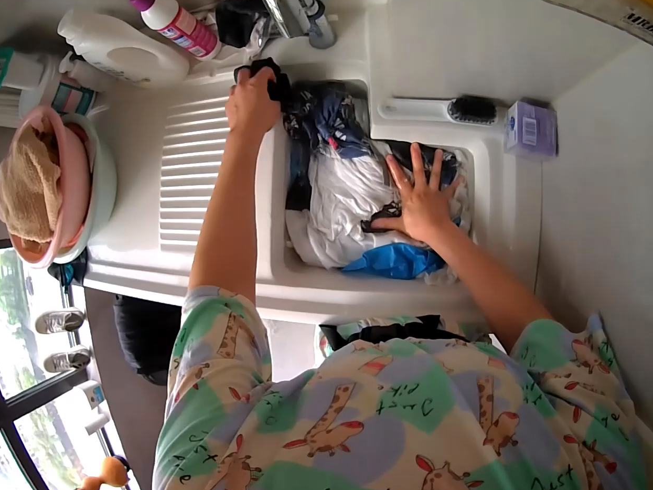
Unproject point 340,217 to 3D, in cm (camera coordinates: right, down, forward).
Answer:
(2.5, -5.0, 58.1)

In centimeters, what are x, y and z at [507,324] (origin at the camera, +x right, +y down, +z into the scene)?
(24.4, 10.7, 37.8)

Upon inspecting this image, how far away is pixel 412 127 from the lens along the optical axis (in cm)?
49.5

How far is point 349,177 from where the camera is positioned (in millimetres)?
567

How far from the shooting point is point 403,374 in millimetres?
279

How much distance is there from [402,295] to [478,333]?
14.7cm

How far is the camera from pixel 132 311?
878 millimetres

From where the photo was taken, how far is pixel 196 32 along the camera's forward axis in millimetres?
447

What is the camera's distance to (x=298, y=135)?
1.920ft

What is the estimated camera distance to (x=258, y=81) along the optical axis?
1.443ft

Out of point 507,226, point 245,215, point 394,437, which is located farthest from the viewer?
point 507,226

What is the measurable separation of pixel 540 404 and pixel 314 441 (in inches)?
7.74

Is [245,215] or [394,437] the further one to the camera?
[245,215]

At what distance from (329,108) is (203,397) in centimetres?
51.0

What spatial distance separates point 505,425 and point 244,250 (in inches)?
13.21

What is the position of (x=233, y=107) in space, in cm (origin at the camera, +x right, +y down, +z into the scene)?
(-13.9, -21.0, 44.5)

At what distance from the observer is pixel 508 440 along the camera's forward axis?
178 mm

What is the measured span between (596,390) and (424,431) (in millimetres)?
170

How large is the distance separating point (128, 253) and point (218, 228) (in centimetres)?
41.2

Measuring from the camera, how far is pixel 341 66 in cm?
51.4

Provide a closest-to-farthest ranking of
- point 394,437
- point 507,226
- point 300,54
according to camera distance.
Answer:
point 394,437
point 507,226
point 300,54

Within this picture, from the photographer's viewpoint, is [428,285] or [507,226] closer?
[507,226]
